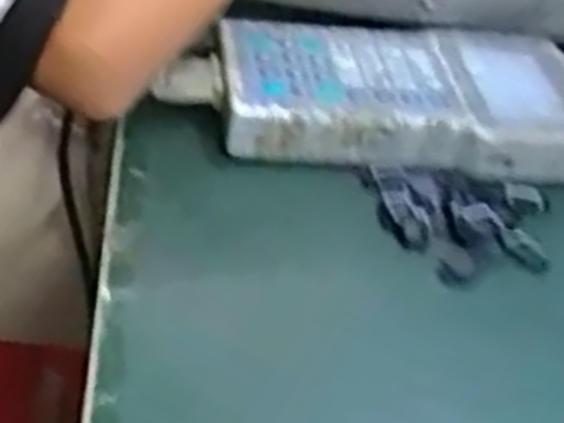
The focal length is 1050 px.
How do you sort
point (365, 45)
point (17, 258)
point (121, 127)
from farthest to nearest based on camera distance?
point (17, 258) → point (365, 45) → point (121, 127)

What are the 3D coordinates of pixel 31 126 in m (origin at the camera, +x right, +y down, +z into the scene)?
(-0.188, -0.064, 0.785)

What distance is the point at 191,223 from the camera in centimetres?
48.1

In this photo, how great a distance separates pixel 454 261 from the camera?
0.48 meters

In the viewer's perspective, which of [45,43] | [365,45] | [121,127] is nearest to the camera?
[45,43]

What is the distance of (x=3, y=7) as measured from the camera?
476 mm

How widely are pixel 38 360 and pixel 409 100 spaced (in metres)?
0.41

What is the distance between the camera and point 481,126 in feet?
1.73

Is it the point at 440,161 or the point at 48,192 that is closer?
the point at 440,161

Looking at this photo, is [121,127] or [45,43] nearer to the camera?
[45,43]

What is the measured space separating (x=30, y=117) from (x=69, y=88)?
0.33 m

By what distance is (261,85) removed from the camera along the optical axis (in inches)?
21.03

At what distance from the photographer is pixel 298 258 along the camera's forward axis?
486 mm

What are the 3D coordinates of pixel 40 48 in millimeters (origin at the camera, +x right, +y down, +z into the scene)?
(-110, -74, 474)

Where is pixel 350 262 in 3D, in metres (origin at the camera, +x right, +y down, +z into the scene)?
(0.032, 0.024, 0.486)

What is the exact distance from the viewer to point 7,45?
0.48 meters

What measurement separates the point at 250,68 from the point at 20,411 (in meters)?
0.40

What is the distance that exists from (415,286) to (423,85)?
12.4 centimetres

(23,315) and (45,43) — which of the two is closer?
(45,43)

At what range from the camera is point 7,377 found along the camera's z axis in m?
0.82

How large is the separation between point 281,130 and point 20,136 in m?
0.30

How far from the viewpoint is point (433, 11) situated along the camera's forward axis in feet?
2.05

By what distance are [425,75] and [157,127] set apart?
0.14 metres
